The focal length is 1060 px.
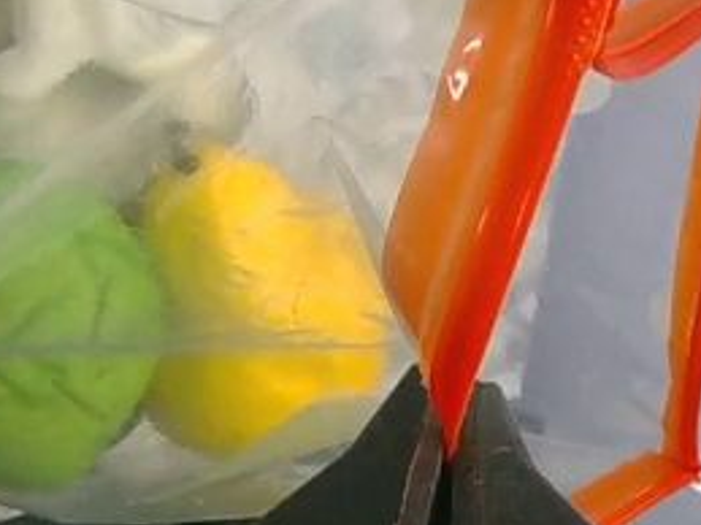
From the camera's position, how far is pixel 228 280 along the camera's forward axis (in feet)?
0.836

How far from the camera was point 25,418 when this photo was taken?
9.60 inches

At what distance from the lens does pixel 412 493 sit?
0.096 meters

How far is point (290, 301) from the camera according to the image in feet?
0.846

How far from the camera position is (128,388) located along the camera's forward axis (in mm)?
250

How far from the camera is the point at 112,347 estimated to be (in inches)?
9.73

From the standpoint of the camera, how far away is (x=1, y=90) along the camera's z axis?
25.8 centimetres

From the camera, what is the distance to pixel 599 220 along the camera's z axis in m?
0.831
